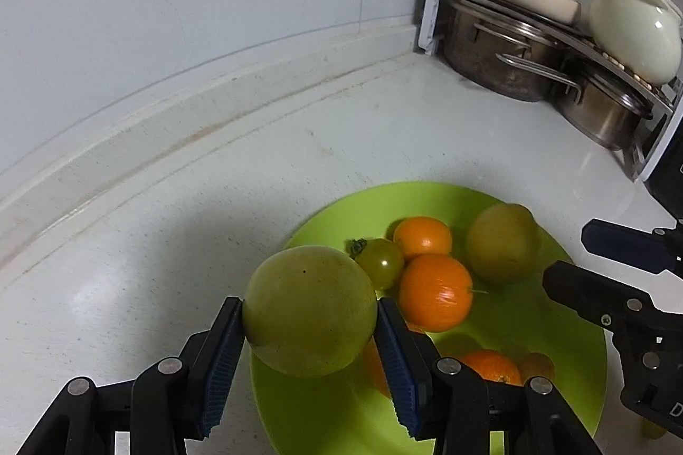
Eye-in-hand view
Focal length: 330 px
- Could you tell me whether the big green fruit at (311,302) would fit into a gap 8 centimetres wide?
[A] No
[B] Yes
- B
- Report the depth value at the smaller orange fruit at (419,236).
[A] 17 centimetres
[B] 38 centimetres
[C] 8 centimetres
- A
- Need the closer of the green plate at (340,438) and the big green fruit at (311,302) to the camera.
[A] the big green fruit
[B] the green plate
- A
